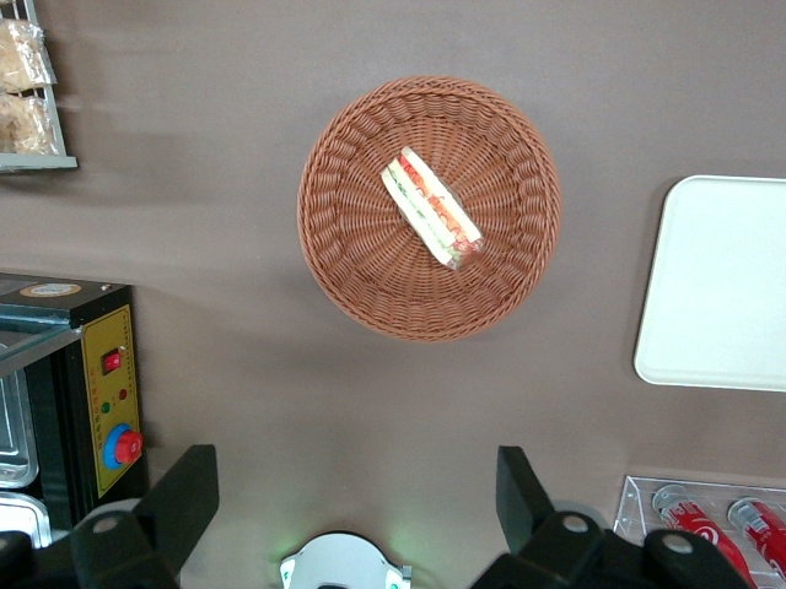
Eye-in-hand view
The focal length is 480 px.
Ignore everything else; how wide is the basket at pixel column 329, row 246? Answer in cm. 29.2
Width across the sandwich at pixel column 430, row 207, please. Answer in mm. 52
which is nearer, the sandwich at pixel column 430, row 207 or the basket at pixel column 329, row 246 sandwich
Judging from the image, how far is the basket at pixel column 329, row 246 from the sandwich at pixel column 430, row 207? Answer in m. 0.146
